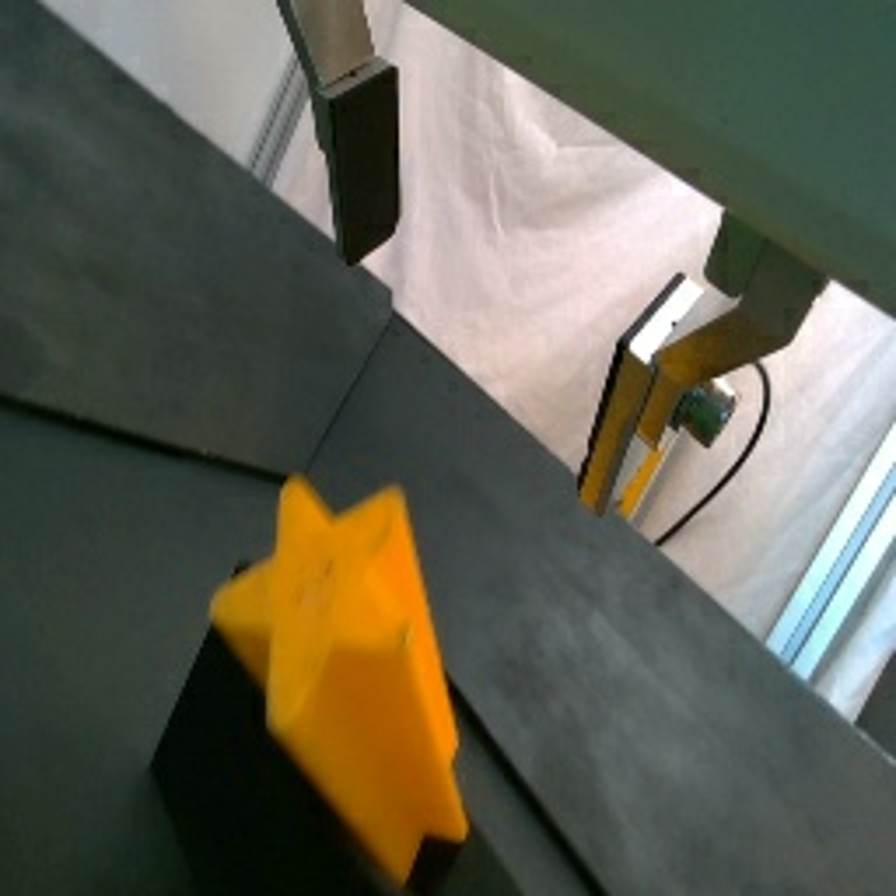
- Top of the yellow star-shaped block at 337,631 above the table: 130 millimeters
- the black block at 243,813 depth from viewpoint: 187 millimeters
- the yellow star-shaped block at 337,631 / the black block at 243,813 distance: 92 millimeters
